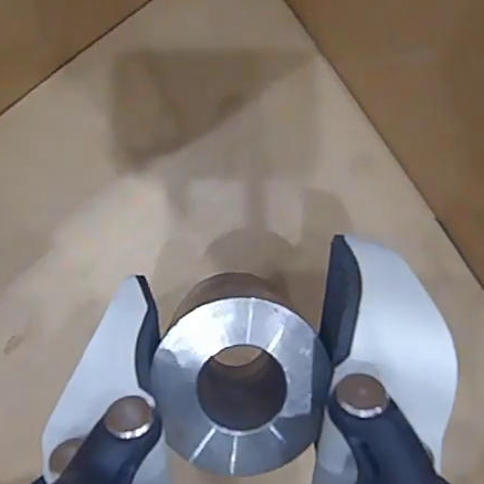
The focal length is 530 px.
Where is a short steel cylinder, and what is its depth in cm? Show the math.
Location: (241, 437)
Endpoints: (215, 300), (269, 470)
Size in the image = sqrt((269 - 215)**2 + (470 - 300)**2) = 178 px
Actual size ~ 3.8 cm
Depth = focal length * actual size / size in the image = 530 * 3.8 / 178 = 11.3 cm
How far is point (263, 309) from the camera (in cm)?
11.1
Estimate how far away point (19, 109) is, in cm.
17.5
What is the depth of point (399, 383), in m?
0.097
